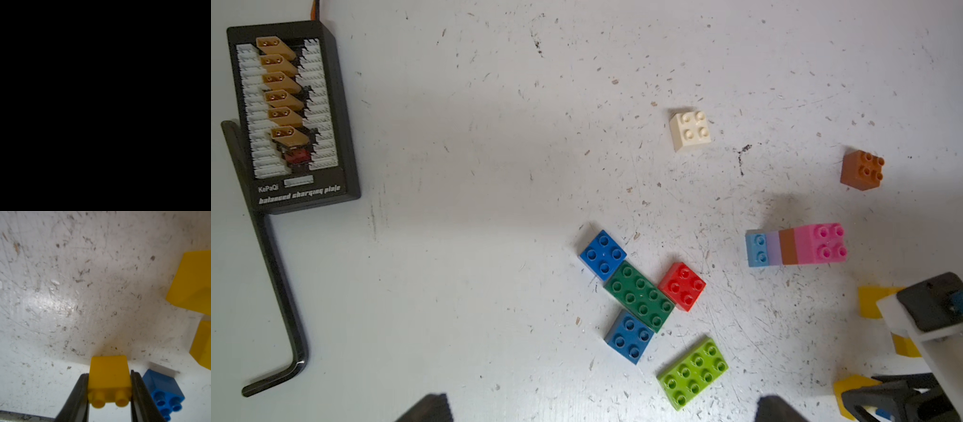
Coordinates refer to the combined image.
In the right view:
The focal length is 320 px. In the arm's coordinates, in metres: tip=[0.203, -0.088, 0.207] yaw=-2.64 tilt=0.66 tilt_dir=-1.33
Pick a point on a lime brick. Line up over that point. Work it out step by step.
Lime brick: pixel (693, 371)
Spot straight below the gripper: (559, 330)
Offset right in the picture ≈ 0.124 m
Offset up in the picture ≈ -0.036 m
Picture right, in the arm's axes = (cos(yaw), sin(yaw)) = (cos(-2.64), sin(-2.64)) = (-0.877, -0.481)
Picture up, in the arm's axes = (-sin(yaw), cos(yaw)) = (0.481, -0.877)
Move = offset right × picture right + offset up × picture up = 0.124 × (-0.877, -0.481) + (-0.036) × (0.481, -0.877) = (-0.126, -0.028) m
Target = tip + move = (0.203, -0.088) + (-0.126, -0.028) = (0.077, -0.116) m
Length of the move = √((-0.126)² + (-0.028)²) = 0.129 m
Lined up already (within 0.02 m)? 0.129 ≥ 0.02, so no
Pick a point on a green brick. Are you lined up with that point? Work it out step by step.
Green brick: pixel (637, 297)
Spot straight below the gripper: (559, 330)
Offset right in the picture ≈ 0.070 m
Offset up in the picture ≈ 0.029 m
Picture right, in the arm's axes = (cos(yaw), sin(yaw)) = (cos(-2.64), sin(-2.64)) = (-0.877, -0.481)
Picture up, in the arm's axes = (-sin(yaw), cos(yaw)) = (0.481, -0.877)
Move = offset right × picture right + offset up × picture up = 0.070 × (-0.877, -0.481) + 0.029 × (0.481, -0.877) = (-0.047, -0.059) m
Target = tip + move = (0.203, -0.088) + (-0.047, -0.059) = (0.156, -0.147) m
Length of the move = √((-0.047)² + (-0.059)²) = 0.075 m
Lined up (within 0.02 m)? 0.075 ≥ 0.02, so no
